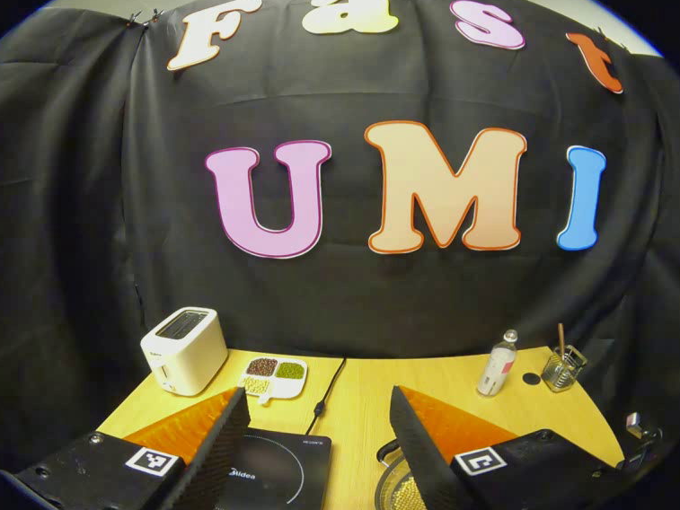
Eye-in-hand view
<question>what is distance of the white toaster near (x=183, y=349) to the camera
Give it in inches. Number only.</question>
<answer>19.5</answer>
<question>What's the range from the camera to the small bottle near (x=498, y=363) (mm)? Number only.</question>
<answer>481</answer>
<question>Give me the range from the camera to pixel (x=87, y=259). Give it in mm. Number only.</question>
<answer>556</answer>
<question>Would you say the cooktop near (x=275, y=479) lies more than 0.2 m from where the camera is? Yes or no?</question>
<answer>Yes.</answer>
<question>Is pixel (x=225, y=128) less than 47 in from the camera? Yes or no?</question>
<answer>Yes.</answer>
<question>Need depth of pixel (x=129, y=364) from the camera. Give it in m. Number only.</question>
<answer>0.681</answer>
